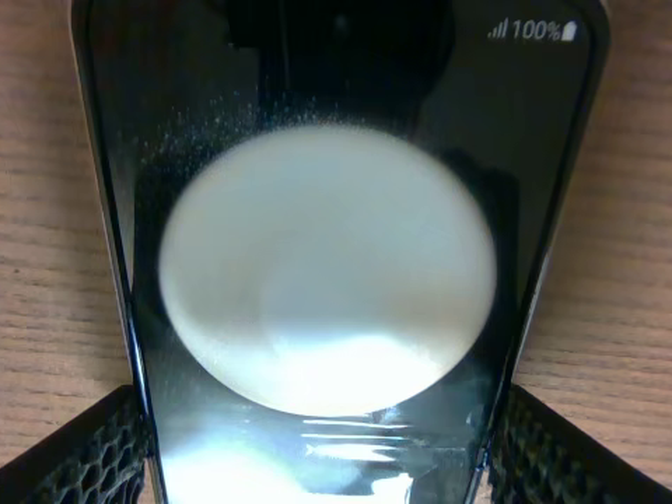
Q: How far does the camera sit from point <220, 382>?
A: 83 mm
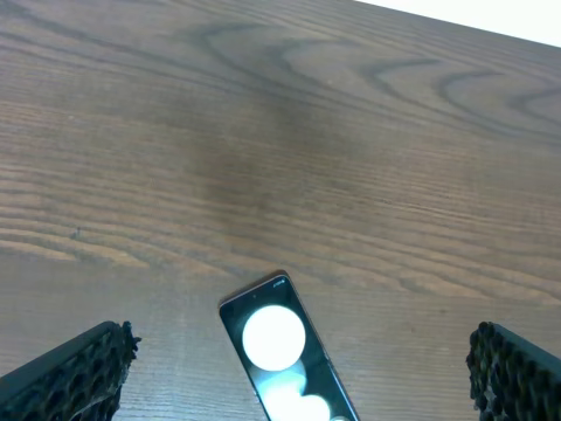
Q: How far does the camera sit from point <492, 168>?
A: 431 mm
